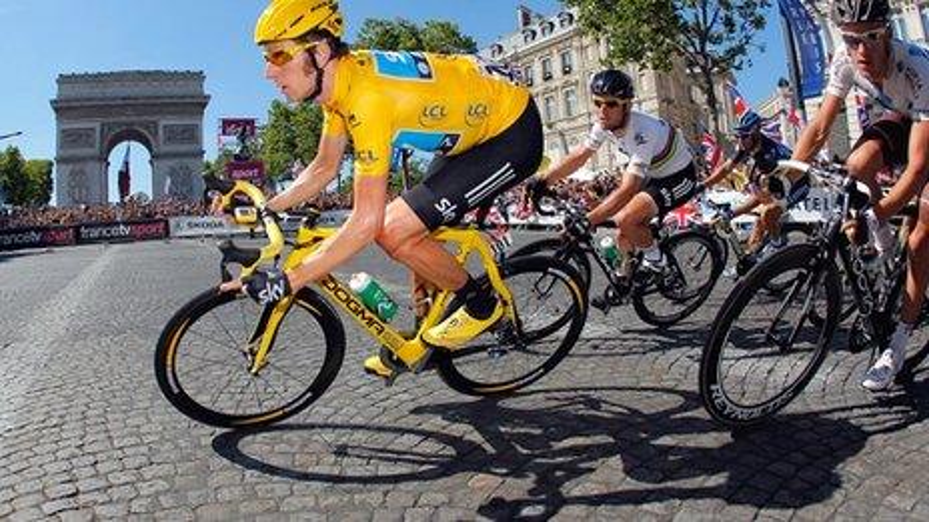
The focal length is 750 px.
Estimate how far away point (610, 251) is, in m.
6.035
